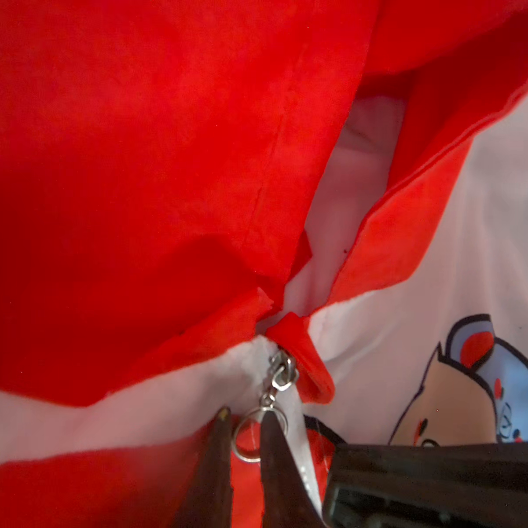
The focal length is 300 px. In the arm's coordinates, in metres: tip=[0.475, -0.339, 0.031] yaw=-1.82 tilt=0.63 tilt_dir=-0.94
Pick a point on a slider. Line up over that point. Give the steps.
Slider: pixel (283, 377)
Spot straight below the gripper: (234, 417)
Error right in the image: about 0.019 m
Error up in the image: about 0.011 m
Image right, in the arm's axes = (cos(yaw), sin(yaw)) = (cos(-1.82), sin(-1.82)) = (-0.247, -0.969)
Image up, in the arm's axes = (-sin(yaw), cos(yaw)) = (0.969, -0.247)
Move = error right * image right + error up * image up = 0.019 * (-0.247, -0.969) + 0.011 * (0.969, -0.247) = (0.006, -0.021) m
Target = tip + move = (0.475, -0.339) + (0.006, -0.021) = (0.481, -0.360) m
Distance to move = sqrt(0.006^2 + (-0.021)^2) = 0.022 m
Lined up already (within 0.02 m)? 0.022 >= 0.02, so no
